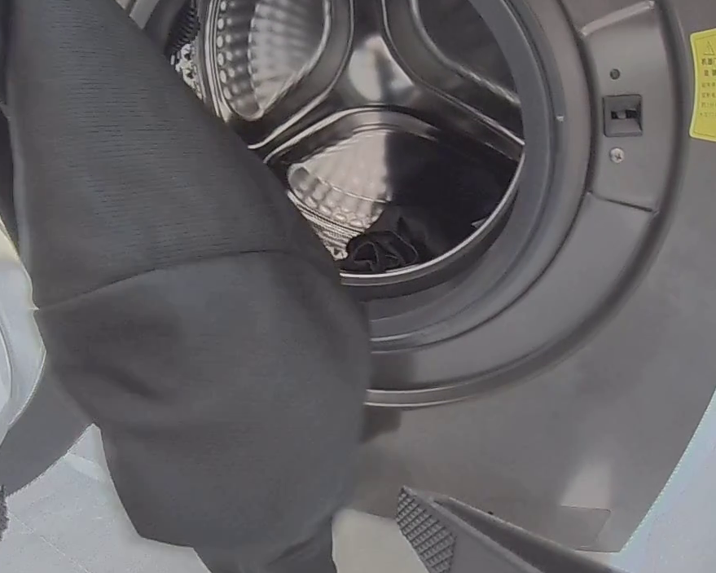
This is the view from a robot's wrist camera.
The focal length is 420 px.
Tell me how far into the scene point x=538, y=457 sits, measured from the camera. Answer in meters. 0.372 m
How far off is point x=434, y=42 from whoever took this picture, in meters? 0.460 m
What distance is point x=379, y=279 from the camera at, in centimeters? 40.5 cm
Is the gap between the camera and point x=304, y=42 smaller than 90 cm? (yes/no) yes
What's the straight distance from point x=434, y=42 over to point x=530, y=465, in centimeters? 43.7 cm
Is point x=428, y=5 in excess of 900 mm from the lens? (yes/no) no
